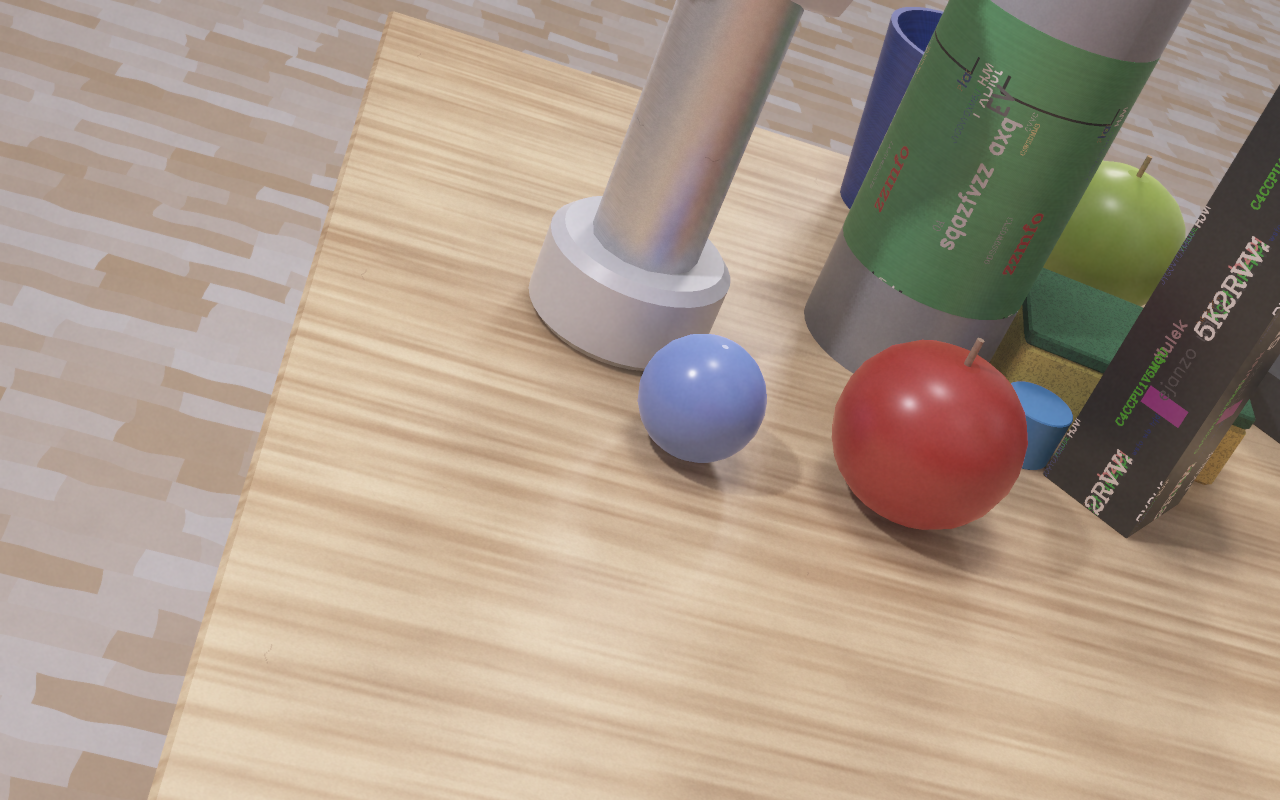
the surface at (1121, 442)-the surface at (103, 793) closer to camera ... The surface at (1121, 442)
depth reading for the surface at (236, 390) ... 70 inches
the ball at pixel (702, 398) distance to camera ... 21 inches
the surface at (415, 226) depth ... 24 inches
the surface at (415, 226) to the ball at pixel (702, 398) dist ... 6 inches
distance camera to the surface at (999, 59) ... 23 inches
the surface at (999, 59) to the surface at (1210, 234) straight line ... 4 inches
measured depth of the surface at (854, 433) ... 22 inches
